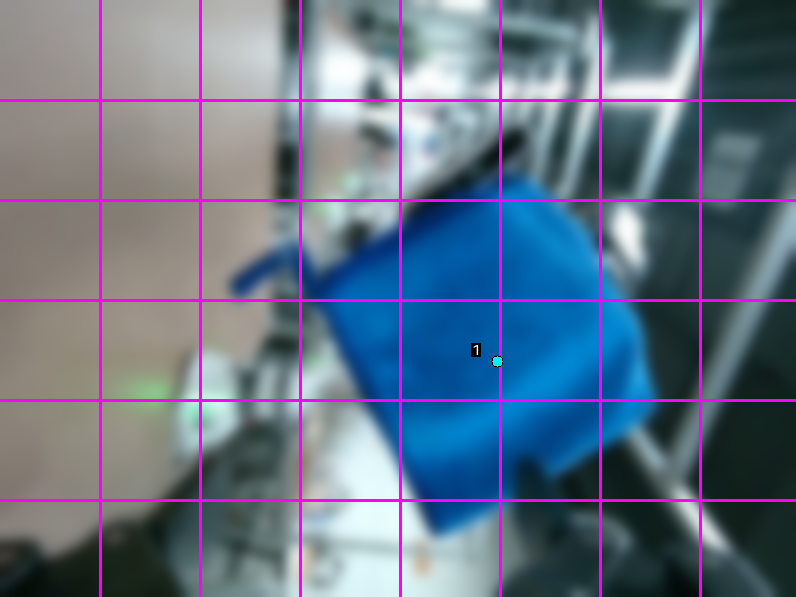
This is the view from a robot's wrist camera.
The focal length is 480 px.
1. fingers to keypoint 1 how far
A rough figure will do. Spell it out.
Six centimetres.
